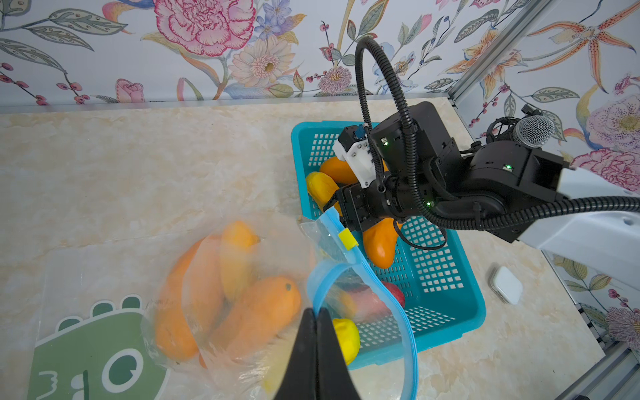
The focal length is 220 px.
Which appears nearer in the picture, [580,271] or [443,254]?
[443,254]

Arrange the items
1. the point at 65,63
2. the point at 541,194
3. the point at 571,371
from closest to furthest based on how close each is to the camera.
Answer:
the point at 541,194, the point at 65,63, the point at 571,371

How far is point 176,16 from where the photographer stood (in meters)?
0.36

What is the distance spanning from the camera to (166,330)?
255mm

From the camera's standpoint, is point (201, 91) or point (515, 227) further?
point (201, 91)

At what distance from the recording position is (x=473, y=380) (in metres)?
0.40

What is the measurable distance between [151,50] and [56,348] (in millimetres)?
430

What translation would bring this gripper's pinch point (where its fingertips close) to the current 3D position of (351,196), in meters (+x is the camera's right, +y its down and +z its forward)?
(0.049, -0.049, 0.227)

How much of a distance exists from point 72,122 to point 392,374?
682mm

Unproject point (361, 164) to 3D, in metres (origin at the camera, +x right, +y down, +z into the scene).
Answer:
(0.065, -0.041, 0.327)

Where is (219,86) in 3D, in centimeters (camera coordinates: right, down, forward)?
(-21.2, -22.0, 48.8)

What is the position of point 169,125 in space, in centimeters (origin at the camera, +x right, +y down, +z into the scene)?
(-28.8, -12.6, 43.9)

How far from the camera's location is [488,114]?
2.317ft

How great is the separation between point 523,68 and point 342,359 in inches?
33.81

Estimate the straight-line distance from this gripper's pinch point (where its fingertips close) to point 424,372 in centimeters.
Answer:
41.3

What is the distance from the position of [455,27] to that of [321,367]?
2.431ft

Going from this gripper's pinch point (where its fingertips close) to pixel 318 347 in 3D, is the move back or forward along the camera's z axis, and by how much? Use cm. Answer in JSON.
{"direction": "back", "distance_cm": 2.3}

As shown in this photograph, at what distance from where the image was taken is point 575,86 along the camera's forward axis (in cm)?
52.8

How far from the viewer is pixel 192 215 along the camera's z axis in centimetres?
38.6

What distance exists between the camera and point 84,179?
0.37 meters

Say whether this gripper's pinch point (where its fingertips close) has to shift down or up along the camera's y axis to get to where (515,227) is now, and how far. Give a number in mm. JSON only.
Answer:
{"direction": "up", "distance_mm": 23}

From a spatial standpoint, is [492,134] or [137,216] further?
[492,134]

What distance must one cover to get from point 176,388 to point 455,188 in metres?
0.42

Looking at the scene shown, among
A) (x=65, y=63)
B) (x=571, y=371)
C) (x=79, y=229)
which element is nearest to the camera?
(x=79, y=229)

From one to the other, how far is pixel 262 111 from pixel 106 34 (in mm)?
268

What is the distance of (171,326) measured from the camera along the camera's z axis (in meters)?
0.25

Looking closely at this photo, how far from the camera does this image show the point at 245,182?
0.43 m
